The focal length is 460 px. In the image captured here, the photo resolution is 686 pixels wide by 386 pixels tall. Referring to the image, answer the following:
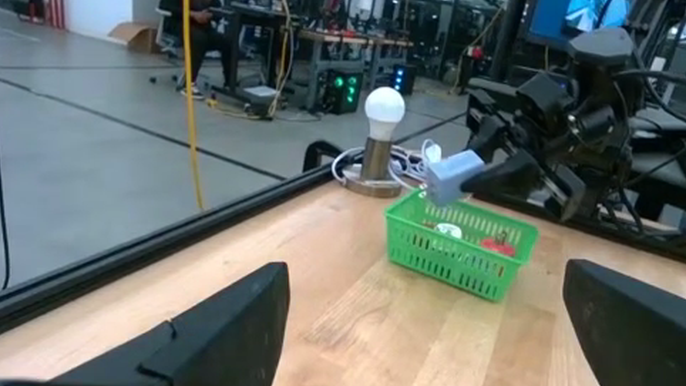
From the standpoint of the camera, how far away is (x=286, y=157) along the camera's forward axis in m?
3.378

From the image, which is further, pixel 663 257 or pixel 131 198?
pixel 131 198

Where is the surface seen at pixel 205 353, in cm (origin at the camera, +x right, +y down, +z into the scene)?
(-2.0, 2.4, 6.9)

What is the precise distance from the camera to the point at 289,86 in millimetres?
4797

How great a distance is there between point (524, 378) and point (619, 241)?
1.360 feet

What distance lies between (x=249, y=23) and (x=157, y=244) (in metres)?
4.098

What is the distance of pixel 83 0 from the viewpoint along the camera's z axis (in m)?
5.435

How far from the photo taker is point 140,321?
357mm

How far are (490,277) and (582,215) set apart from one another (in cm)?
34.1

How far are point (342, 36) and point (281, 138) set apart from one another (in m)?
1.551

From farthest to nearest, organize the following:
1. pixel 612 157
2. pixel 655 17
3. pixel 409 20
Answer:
pixel 409 20, pixel 612 157, pixel 655 17

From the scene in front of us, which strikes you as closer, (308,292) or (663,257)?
(308,292)

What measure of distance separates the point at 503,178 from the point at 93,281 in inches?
15.32

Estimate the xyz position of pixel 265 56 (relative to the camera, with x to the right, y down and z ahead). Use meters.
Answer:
(-0.758, -1.356, 4.653)

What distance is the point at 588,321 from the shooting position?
91 millimetres

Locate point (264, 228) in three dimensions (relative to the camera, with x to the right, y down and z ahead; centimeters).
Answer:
(-8.8, 4.0, 53.0)

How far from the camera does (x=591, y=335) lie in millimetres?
90

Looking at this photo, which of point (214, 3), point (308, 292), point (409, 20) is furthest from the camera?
point (409, 20)

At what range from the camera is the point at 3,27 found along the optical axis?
5410 millimetres

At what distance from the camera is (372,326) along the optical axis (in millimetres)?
391

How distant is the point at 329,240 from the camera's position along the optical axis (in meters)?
0.529

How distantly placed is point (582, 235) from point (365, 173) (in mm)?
342

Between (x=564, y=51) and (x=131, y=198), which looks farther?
(x=131, y=198)
